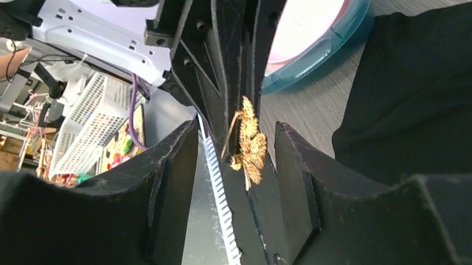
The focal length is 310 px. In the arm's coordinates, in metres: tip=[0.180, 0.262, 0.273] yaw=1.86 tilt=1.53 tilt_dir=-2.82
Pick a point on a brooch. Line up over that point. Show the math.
Brooch: pixel (251, 144)
Spot straight below the gripper: (252, 135)
Offset right in the picture ≈ -0.003 m
Offset up in the picture ≈ -0.003 m
Picture right, in the arm's axes = (cos(yaw), sin(yaw)) = (cos(1.86), sin(1.86)) = (-0.285, 0.958)
Picture up, in the arm's axes = (-sin(yaw), cos(yaw)) = (-0.958, -0.285)
Move = offset right · picture right + offset up · picture up = -0.003 · (-0.285, 0.958) + (-0.003) · (-0.958, -0.285) = (0.004, -0.002) m
Goal = tip + move = (0.180, 0.262) + (0.004, -0.002) = (0.184, 0.260) m
Distance to move = √(0.004² + (-0.002)²) = 0.004 m
Lined up before moving (within 0.02 m)? 0.004 < 0.02, so yes
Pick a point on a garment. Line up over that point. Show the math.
Garment: pixel (429, 89)
Spot straight below the gripper: (252, 135)
Offset right in the picture ≈ 0.059 m
Offset up in the picture ≈ 0.123 m
Picture right, in the arm's axes = (cos(yaw), sin(yaw)) = (cos(1.86), sin(1.86)) = (-0.285, 0.958)
Picture up, in the arm's axes = (-sin(yaw), cos(yaw)) = (-0.958, -0.285)
Move = offset right · picture right + offset up · picture up = 0.059 · (-0.285, 0.958) + 0.123 · (-0.958, -0.285) = (-0.135, 0.021) m
Goal = tip + move = (0.180, 0.262) + (-0.135, 0.021) = (0.045, 0.283) m
Distance to move = √((-0.135)² + 0.021²) = 0.137 m
Lined up before moving (within 0.02 m)? 0.137 ≥ 0.02, so no
